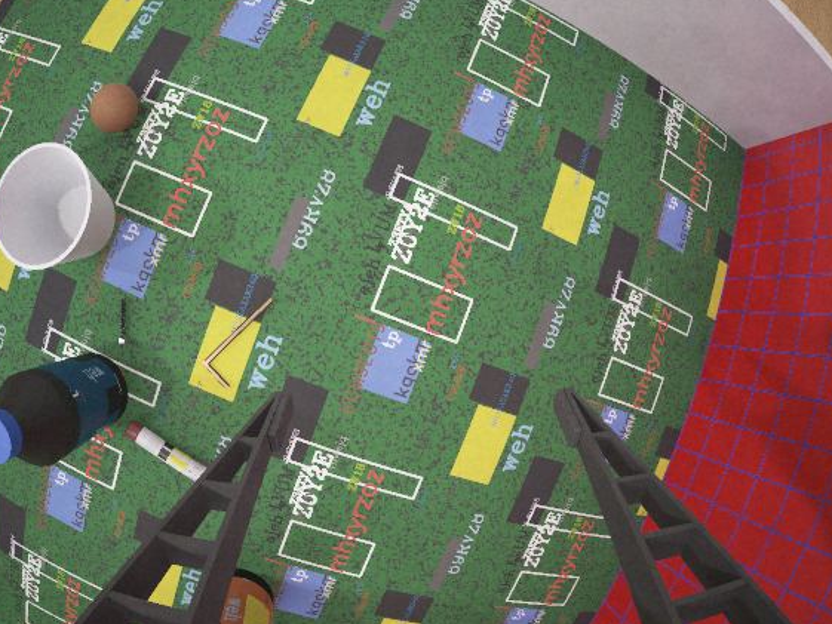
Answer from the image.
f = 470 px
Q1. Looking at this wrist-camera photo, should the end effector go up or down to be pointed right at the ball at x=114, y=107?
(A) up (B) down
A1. A

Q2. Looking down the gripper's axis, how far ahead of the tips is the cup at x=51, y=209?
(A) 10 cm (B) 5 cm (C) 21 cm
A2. C

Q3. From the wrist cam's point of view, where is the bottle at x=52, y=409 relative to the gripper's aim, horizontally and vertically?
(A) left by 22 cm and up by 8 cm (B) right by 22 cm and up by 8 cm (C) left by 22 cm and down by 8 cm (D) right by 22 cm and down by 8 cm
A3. C

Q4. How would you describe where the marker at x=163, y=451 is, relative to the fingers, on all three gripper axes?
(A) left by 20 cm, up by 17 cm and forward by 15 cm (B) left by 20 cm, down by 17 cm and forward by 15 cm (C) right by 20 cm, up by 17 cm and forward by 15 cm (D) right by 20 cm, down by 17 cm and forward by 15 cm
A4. B

